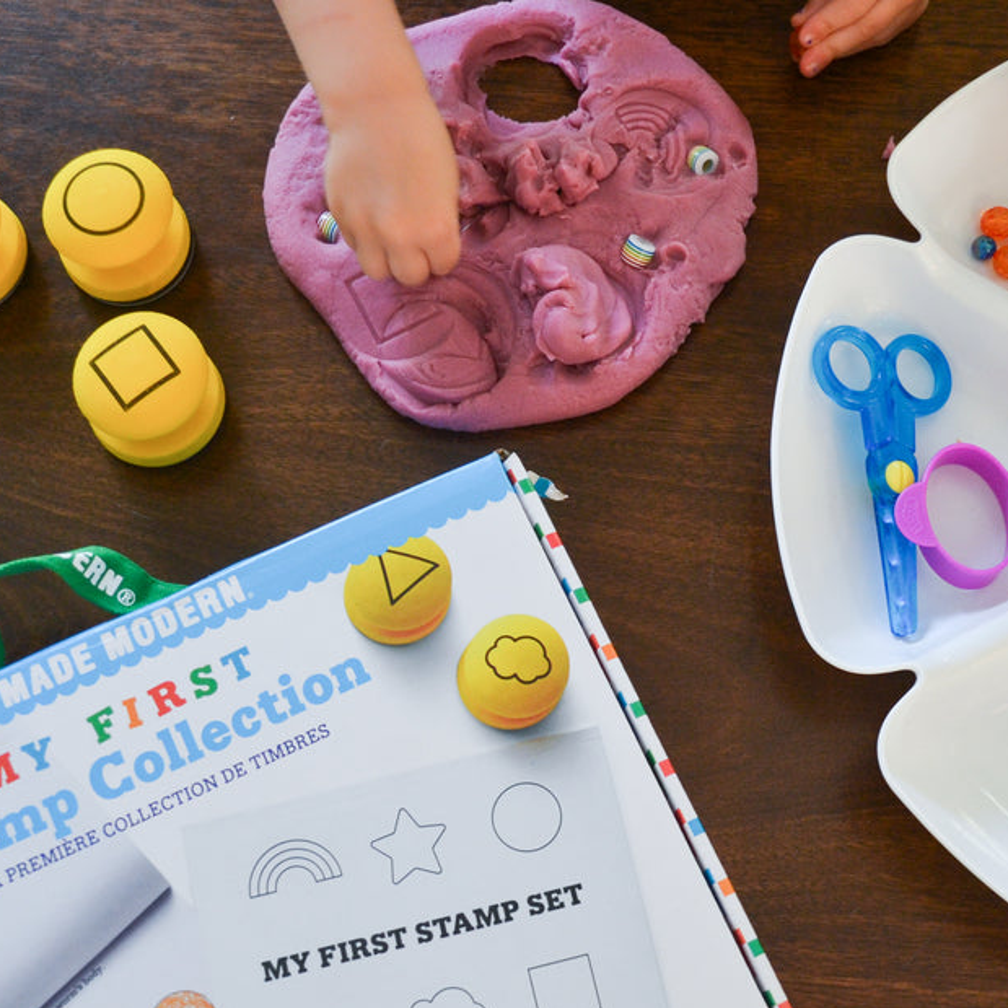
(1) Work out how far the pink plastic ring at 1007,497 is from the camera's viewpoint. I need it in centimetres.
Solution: 65.1 centimeters
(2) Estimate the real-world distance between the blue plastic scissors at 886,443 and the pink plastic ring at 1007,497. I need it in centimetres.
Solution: 5.1 centimeters
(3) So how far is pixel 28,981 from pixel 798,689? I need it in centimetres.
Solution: 29.8 centimeters
